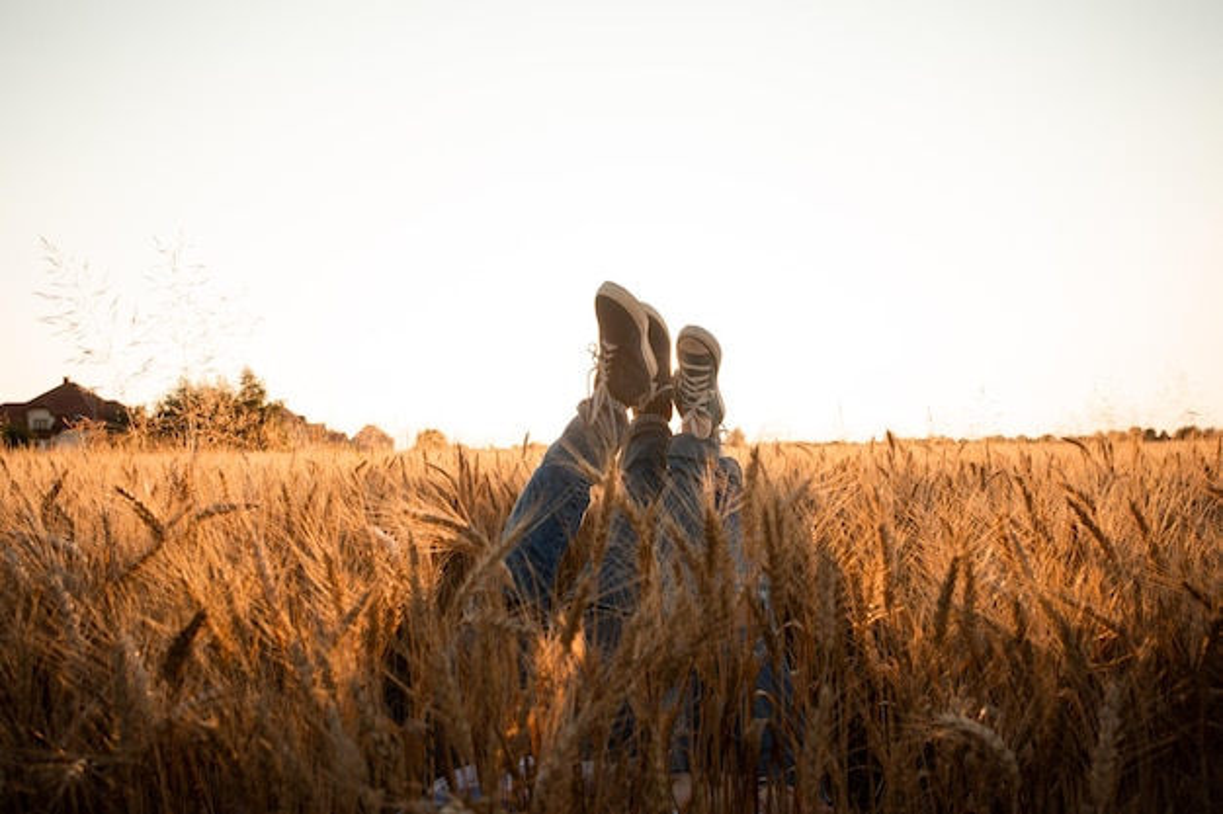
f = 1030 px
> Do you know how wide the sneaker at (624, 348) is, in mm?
102 mm or so.
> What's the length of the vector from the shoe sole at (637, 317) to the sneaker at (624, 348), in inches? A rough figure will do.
~3 in
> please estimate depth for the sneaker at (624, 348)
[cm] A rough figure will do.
About 203 cm from the camera.
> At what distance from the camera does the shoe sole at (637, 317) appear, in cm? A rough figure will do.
Its depth is about 204 cm.
